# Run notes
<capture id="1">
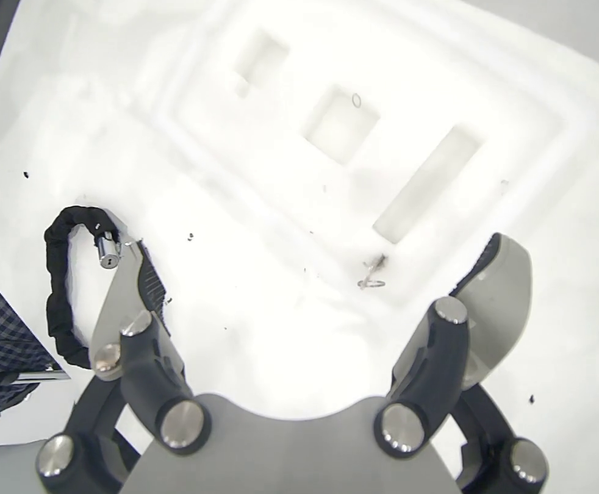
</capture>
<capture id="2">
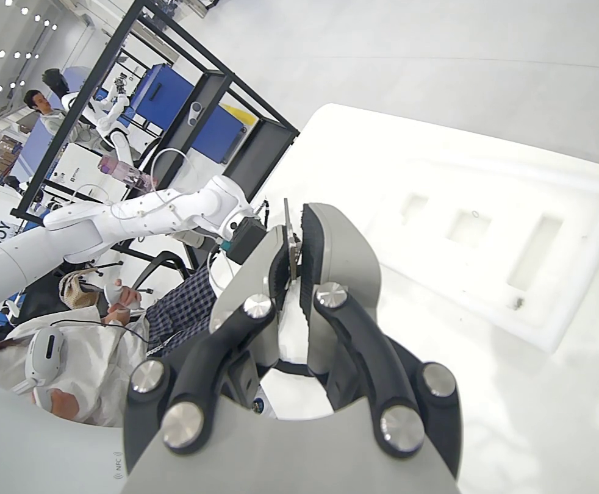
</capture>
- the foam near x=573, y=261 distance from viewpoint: 311 mm.
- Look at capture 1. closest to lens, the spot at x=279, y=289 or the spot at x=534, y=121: The spot at x=534, y=121.
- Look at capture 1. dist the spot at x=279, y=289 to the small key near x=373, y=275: 104 mm.
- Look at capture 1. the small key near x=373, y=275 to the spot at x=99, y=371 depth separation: 153 mm.
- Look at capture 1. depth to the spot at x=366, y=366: 278 mm.
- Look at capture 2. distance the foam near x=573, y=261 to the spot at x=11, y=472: 671 mm.
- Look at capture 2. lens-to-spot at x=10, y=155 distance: 4394 mm.
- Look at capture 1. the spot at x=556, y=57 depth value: 181 mm.
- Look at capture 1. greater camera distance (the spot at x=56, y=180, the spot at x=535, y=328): The spot at x=56, y=180.
